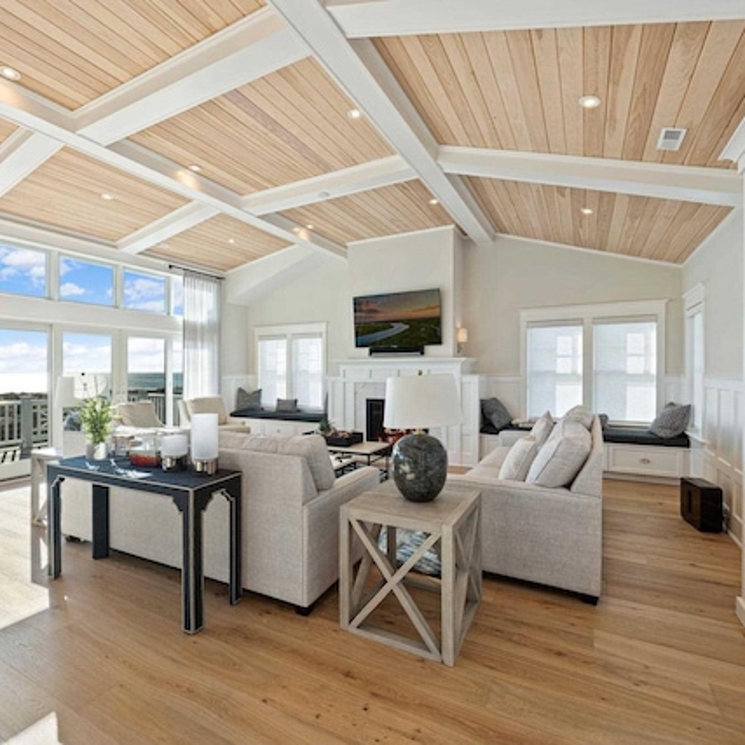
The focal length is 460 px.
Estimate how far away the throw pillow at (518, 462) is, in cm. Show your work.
Endpoints: (528, 437), (508, 480)
Real size ≈ 31.6 cm
Apparent size = √((528 - 508)² + (480 - 437)²) = 47 px
Distance = focal length × real size / apparent size = 460 × 31.6 / 47 = 309.3 cm
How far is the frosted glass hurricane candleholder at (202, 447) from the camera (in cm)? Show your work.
Endpoints: (204, 412), (204, 473)
Real size ≈ 33.3 cm
Apparent size = 473 - 412 = 61 px
Distance = focal length × real size / apparent size = 460 × 33.3 / 61 = 251.1 cm
